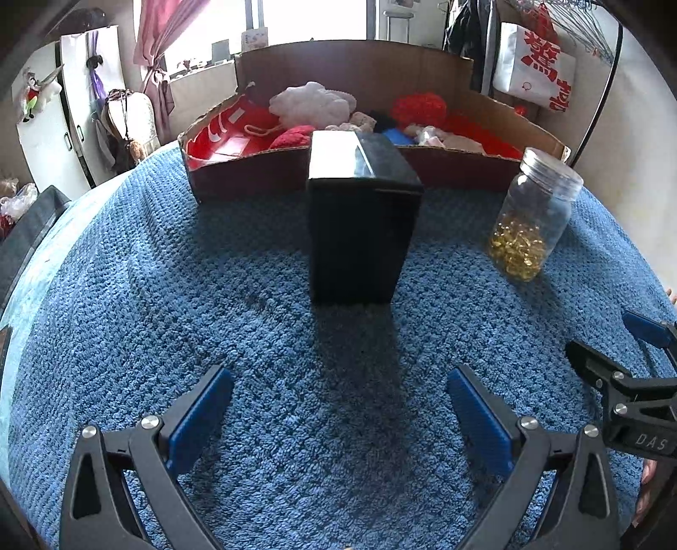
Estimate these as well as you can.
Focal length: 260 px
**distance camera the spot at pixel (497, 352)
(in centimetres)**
The camera is 11.1 cm from the spot at pixel (497, 352).

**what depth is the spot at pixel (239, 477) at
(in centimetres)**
It's roughly 7.8 cm from the lens.

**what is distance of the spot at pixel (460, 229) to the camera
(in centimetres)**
It's roughly 16.7 cm from the lens.

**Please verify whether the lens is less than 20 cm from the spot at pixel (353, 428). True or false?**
true

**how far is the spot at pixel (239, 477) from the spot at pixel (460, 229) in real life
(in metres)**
Straight line: 0.194 m.

